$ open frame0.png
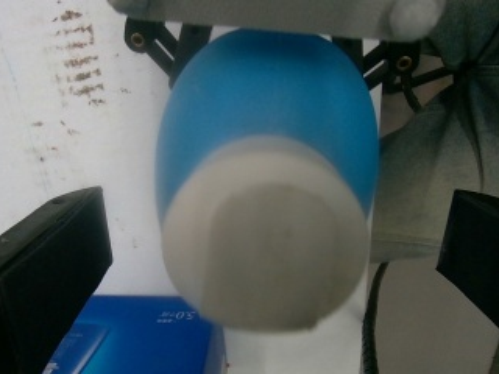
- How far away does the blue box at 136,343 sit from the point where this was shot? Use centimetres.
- 28.2 cm
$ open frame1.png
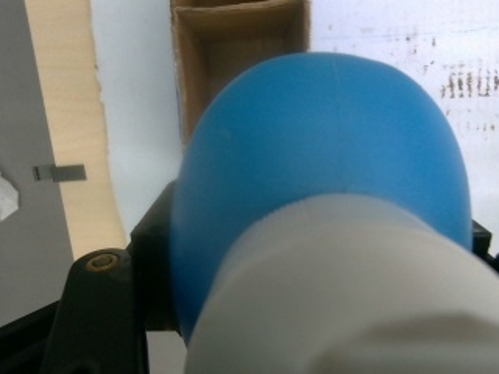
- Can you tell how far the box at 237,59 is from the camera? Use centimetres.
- 40.2 cm
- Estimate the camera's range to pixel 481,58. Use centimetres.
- 39.8 cm
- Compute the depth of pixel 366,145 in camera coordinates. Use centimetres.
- 7.6 cm
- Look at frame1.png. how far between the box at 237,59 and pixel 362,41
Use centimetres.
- 15.0 cm
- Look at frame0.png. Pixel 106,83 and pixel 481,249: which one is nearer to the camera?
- pixel 481,249
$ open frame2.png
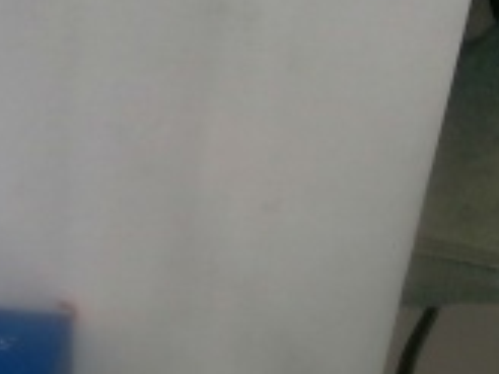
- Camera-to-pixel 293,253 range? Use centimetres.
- 28.5 cm
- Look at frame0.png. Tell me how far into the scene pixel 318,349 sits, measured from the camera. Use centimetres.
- 35.2 cm
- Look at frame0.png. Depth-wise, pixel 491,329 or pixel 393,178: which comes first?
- pixel 393,178
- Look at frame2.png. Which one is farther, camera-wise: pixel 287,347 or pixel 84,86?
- pixel 287,347
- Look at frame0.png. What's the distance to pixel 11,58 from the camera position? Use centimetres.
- 26.9 cm
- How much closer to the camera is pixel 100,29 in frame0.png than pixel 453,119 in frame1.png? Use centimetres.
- 15.6 cm
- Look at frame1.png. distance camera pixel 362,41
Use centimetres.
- 39.7 cm
